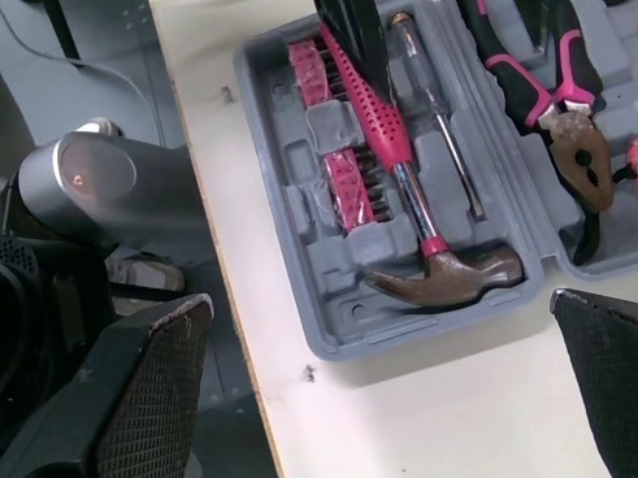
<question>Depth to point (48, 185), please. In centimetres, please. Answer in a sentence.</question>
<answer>Point (48, 185) is at a depth of 38.5 centimeters.</answer>
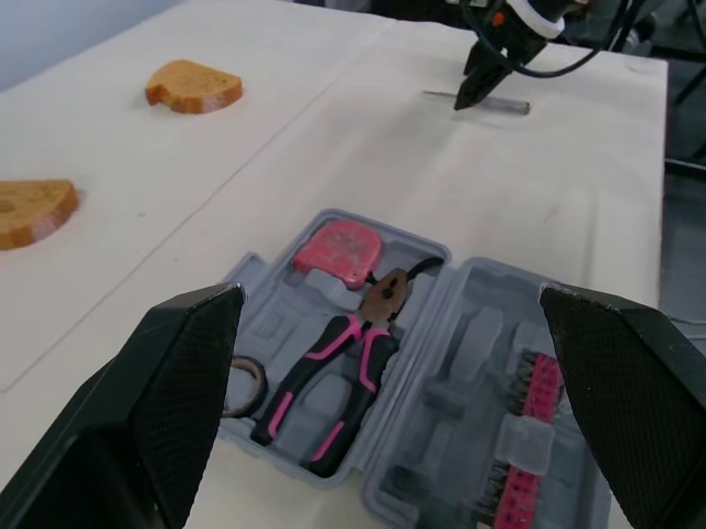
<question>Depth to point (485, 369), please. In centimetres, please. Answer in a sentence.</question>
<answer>Point (485, 369) is at a depth of 28.2 centimeters.</answer>
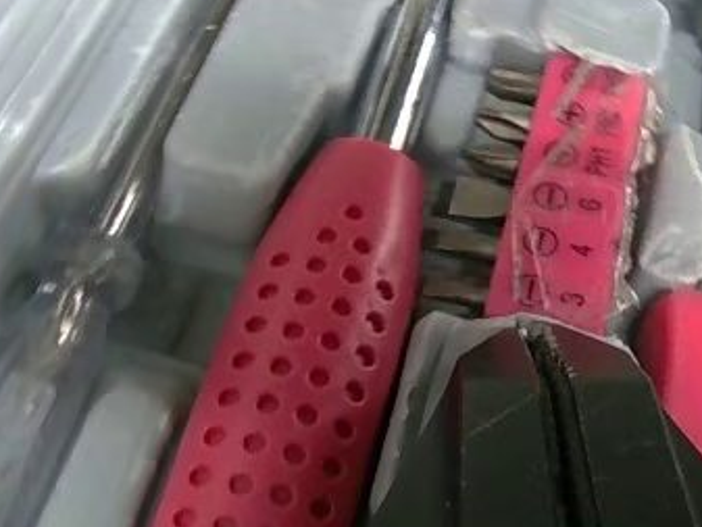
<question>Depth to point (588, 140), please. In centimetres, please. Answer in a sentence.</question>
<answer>Point (588, 140) is at a depth of 12.5 centimeters.</answer>
